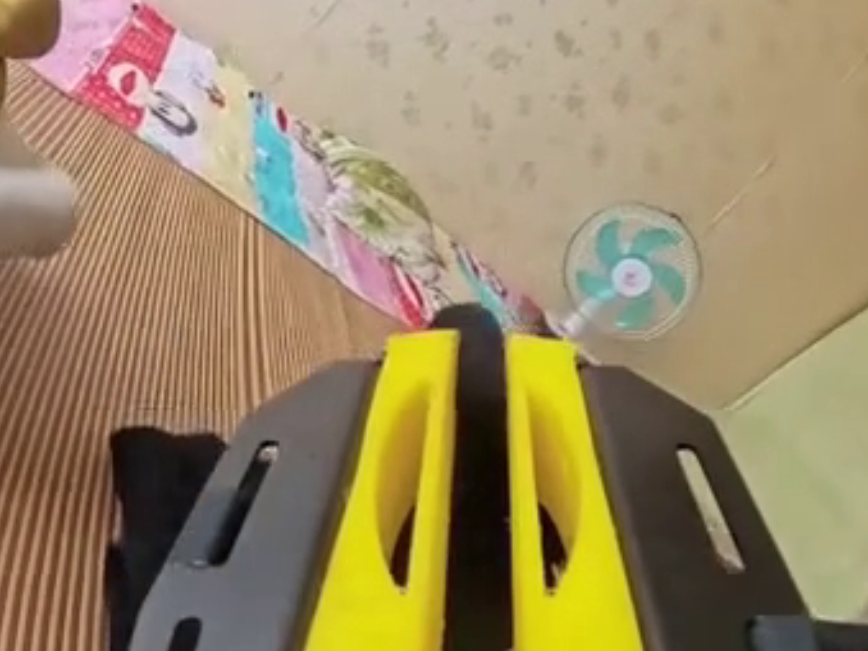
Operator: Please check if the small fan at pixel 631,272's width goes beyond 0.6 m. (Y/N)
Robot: N
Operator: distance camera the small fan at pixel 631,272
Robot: 1.94 m, roughly.
